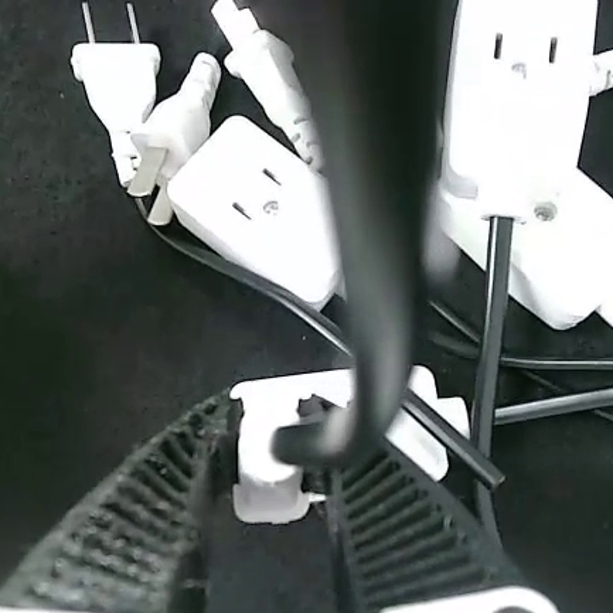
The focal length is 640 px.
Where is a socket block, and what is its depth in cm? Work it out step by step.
Location: (254, 198)
Opposite edges: (233, 261), (308, 166)
Size in pixels = √((308 − 233)² + (261 − 166)²) = 121 px
Real size ≈ 3.1 cm
Depth = focal length × real size ÷ size in pixels = 640 × 3.1 ÷ 121 = 16.4 cm
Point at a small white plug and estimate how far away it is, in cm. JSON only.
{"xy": [273, 438], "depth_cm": 12.1}
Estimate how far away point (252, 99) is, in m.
0.193
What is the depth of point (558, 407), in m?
0.161
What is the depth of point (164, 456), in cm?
11.0
